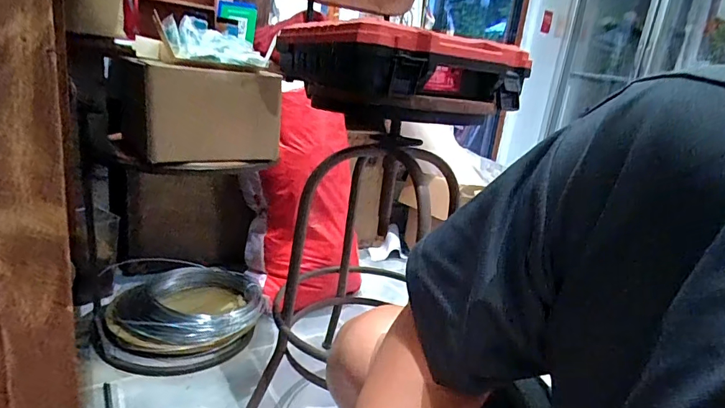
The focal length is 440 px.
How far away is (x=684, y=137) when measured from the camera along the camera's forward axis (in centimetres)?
19.8

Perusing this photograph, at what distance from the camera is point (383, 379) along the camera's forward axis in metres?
0.37

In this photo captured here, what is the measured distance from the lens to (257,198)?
1.38 meters

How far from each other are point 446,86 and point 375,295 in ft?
3.56

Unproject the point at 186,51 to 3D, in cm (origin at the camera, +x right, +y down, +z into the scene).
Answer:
(-36.4, -31.5, 91.8)

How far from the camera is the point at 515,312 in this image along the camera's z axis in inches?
11.28

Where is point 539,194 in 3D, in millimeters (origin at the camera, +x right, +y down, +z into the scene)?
(107, -5, 267)

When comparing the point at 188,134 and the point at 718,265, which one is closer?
the point at 718,265

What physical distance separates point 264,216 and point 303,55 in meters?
0.75

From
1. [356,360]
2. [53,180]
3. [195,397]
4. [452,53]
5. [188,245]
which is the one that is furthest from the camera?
[188,245]

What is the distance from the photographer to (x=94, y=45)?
1.24m

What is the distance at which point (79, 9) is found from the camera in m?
1.20

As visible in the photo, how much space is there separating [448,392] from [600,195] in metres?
0.21

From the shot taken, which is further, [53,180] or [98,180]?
[98,180]

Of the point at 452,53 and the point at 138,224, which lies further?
the point at 138,224

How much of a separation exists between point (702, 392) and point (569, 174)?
0.378ft

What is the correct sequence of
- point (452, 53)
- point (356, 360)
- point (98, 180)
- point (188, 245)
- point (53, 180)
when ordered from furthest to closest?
point (188, 245) → point (98, 180) → point (452, 53) → point (356, 360) → point (53, 180)

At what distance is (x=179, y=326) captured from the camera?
43.90 inches

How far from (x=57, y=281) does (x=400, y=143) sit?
2.084 ft

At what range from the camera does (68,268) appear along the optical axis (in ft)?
0.81

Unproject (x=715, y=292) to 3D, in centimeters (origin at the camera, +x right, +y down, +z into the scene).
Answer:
(14.0, 3.5, 17.5)

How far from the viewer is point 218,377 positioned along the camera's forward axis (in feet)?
3.51

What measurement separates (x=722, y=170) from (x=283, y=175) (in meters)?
1.20
